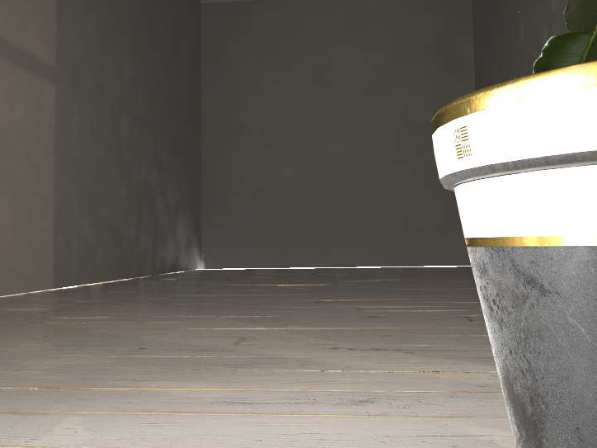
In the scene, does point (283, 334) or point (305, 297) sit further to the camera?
point (305, 297)

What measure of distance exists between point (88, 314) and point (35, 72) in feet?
5.90

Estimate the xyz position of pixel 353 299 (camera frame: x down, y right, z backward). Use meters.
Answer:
(0.29, 0.21, -2.79)

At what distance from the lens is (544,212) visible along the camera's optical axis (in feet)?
1.29

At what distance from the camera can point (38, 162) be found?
144 inches

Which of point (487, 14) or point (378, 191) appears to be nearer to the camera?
point (487, 14)

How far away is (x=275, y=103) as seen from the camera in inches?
277

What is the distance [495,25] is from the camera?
18.2 ft

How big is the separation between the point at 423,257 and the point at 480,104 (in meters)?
6.52

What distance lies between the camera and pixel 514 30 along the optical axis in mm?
4820

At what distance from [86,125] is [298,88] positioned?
3.10 meters

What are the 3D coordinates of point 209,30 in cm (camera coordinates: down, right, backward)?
(-191, -89, -712)

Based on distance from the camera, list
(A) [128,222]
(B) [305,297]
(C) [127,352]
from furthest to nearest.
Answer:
(A) [128,222] > (B) [305,297] > (C) [127,352]

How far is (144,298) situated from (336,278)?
180 cm

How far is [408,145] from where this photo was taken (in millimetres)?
6874

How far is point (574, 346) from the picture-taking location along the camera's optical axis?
0.40 m

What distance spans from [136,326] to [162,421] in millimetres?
1113

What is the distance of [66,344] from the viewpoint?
161cm

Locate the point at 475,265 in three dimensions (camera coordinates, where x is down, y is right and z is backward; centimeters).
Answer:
(3, 12, -48)

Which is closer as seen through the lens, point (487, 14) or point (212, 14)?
point (487, 14)

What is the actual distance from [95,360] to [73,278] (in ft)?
9.32

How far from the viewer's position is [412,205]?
22.5 ft

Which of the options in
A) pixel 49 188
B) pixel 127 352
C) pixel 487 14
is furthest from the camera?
pixel 487 14
